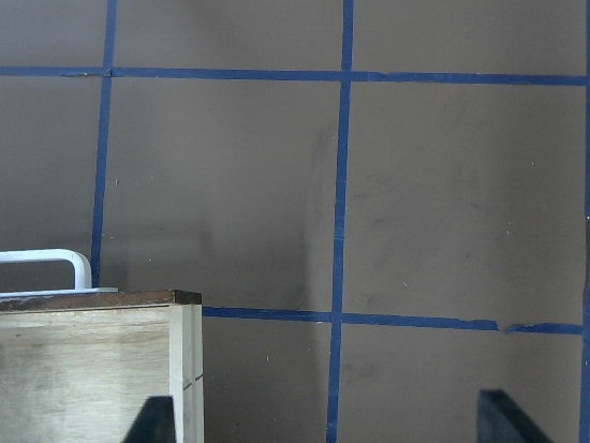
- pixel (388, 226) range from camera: 489 mm
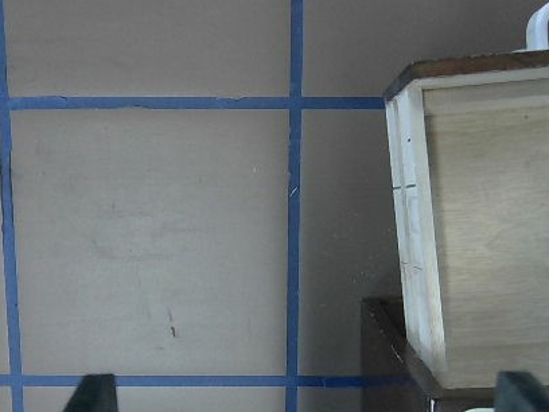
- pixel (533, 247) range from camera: 409 mm
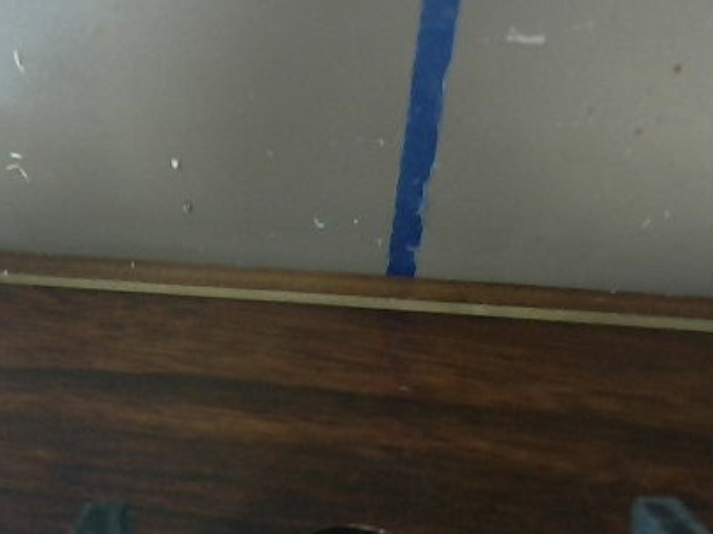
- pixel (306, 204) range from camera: 256 mm
